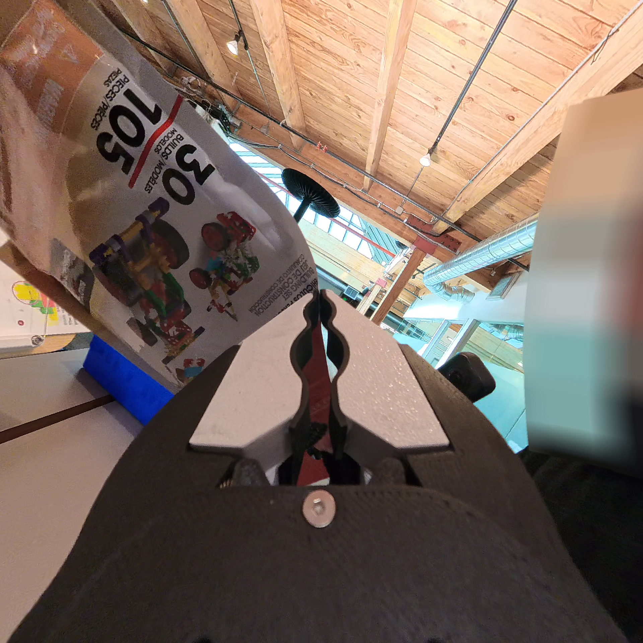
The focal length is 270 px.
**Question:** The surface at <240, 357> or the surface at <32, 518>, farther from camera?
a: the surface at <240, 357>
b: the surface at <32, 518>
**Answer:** b: the surface at <32, 518>

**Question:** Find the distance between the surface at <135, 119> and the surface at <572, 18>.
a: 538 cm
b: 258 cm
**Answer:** b: 258 cm

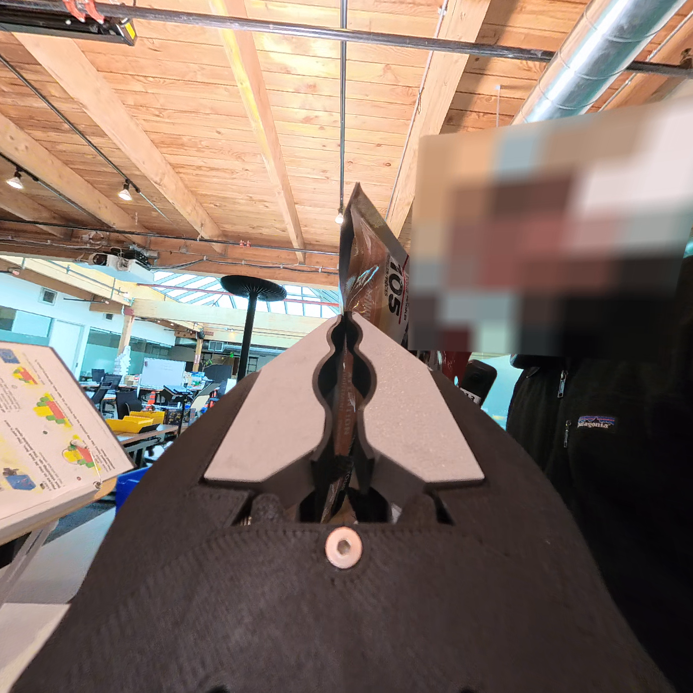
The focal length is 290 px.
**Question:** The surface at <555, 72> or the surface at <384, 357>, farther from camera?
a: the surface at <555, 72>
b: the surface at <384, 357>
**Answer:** a: the surface at <555, 72>

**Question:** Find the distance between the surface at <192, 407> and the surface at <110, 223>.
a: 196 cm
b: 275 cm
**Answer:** b: 275 cm

